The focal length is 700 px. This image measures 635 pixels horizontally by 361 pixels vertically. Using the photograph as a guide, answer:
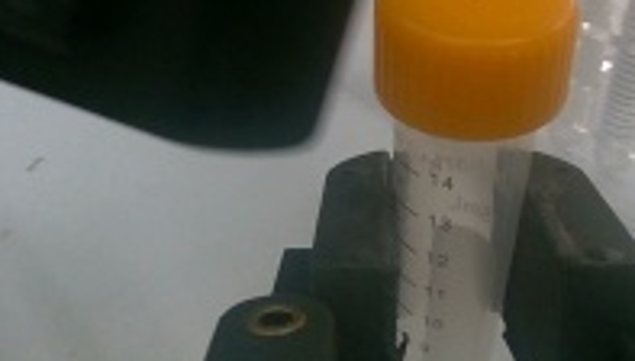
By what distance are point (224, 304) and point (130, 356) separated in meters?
0.034

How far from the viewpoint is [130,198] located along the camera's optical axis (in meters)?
0.288

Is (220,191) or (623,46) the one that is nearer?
(623,46)

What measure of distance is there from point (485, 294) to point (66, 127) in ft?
0.927

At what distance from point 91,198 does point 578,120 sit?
0.192 meters

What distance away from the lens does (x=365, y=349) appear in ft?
0.248

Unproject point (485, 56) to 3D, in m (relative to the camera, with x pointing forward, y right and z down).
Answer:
(0.057, 0.014, -0.010)

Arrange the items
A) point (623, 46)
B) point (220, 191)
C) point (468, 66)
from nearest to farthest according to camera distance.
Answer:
1. point (468, 66)
2. point (623, 46)
3. point (220, 191)

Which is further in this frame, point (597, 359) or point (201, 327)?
point (201, 327)

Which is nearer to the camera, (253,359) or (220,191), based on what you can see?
(253,359)

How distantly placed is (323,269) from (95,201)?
23.1 cm

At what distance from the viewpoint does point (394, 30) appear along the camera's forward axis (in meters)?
0.061

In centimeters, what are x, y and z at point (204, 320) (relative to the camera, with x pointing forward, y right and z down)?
(23.7, -3.7, 4.7)

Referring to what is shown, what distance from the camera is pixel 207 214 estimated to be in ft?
0.906

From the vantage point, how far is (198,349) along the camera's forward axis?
9.00 inches

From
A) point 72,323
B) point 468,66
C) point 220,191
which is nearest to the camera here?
point 468,66

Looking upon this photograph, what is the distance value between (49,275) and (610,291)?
0.747ft

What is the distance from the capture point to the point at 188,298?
0.245 metres

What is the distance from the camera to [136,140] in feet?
1.036

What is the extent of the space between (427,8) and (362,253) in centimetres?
2.7

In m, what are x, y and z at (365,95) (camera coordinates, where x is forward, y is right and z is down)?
(0.327, 0.023, -0.039)

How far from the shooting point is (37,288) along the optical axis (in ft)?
0.841

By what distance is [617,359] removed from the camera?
7.5 cm
